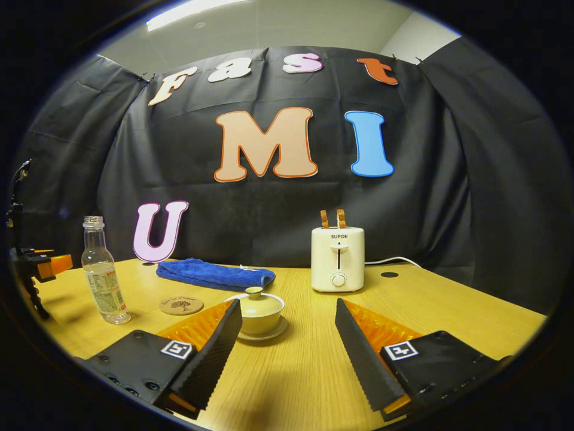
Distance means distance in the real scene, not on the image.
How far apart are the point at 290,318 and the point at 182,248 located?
2.179 ft

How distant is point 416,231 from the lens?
0.609m

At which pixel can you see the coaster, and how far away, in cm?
(180,304), 31.5 cm

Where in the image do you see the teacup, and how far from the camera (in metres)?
[260, 315], 0.216 metres

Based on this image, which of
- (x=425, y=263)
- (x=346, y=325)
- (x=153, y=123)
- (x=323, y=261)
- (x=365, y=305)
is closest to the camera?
(x=346, y=325)

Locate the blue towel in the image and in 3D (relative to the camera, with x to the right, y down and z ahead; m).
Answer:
(214, 273), at (-0.200, 0.181, 0.479)

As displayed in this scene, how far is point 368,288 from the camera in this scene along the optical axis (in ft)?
1.421

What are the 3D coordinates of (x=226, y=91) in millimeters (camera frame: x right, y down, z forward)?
(-282, -646, 680)

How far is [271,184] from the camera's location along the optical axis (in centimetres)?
68.0

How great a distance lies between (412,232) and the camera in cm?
61.2

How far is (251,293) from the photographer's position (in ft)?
0.785

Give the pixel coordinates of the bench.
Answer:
(449, 310)

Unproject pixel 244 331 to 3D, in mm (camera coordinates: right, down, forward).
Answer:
(-62, 189, 223)

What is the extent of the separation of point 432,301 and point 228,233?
2.342 feet

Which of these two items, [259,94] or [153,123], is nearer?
[259,94]

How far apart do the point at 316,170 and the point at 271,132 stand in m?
0.233

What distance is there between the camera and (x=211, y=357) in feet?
0.211

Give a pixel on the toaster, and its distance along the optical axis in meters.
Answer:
(336, 258), 0.410 meters

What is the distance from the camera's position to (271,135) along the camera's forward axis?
0.649 metres

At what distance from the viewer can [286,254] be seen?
27.68 inches

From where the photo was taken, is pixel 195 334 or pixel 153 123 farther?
pixel 153 123

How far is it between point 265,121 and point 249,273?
610 millimetres
